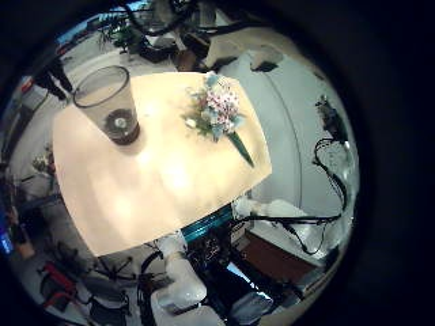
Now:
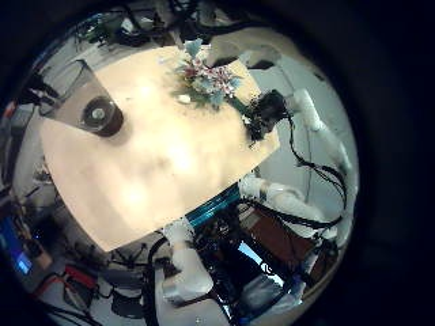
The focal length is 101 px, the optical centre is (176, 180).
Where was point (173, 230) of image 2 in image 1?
[167, 242]
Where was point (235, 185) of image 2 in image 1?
[229, 205]
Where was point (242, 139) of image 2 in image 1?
[236, 167]
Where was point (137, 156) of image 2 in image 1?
[145, 169]
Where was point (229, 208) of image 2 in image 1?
[221, 227]
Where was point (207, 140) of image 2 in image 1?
[206, 163]
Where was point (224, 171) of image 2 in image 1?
[218, 194]
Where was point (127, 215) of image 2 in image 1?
[124, 222]
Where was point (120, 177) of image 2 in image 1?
[125, 185]
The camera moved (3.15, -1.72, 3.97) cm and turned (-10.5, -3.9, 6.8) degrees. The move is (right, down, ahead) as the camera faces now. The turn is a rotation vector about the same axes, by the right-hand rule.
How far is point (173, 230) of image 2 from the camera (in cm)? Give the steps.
In image 1: (167, 242)
Lens distortion: too large to triangulate
Depth by eye ≈ 42.3 cm
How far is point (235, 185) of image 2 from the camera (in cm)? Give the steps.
In image 1: (229, 205)
Lens distortion: too large to triangulate
Depth by eye ≈ 49.1 cm
